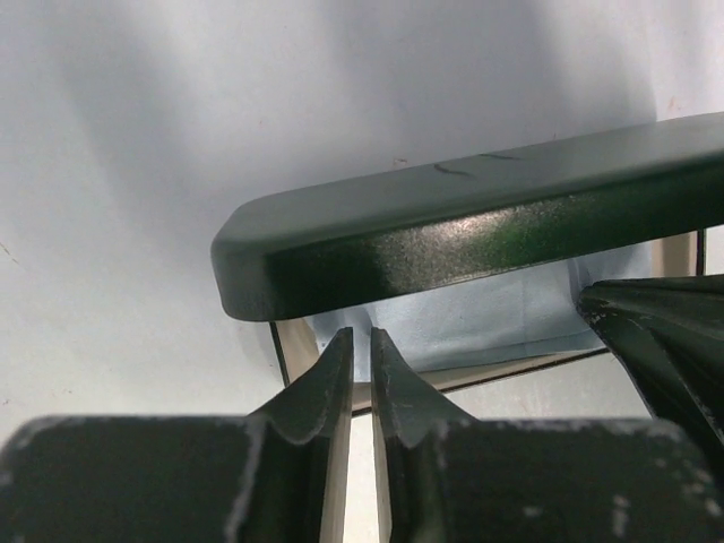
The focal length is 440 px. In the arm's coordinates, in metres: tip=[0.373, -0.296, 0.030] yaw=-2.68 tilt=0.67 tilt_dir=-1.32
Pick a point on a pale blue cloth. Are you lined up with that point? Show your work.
Pale blue cloth: at (518, 313)
Where the gripper would land if lowered straight down: (354, 313)
Offset right in the image: about 0.066 m
Offset up in the image: about -0.005 m
Image right, in the arm's axes = (cos(yaw), sin(yaw)) = (cos(-2.68), sin(-2.68)) = (-0.895, -0.445)
Image up, in the arm's axes = (-sin(yaw), cos(yaw)) = (0.445, -0.895)
Move = offset right * image right + offset up * image up = 0.066 * (-0.895, -0.445) + (-0.005) * (0.445, -0.895) = (-0.061, -0.025) m
Target = tip + move = (0.373, -0.296) + (-0.061, -0.025) = (0.312, -0.321) m
Distance to move = sqrt((-0.061)^2 + (-0.025)^2) = 0.066 m
Lined up (within 0.02 m)? 0.066 >= 0.02, so no
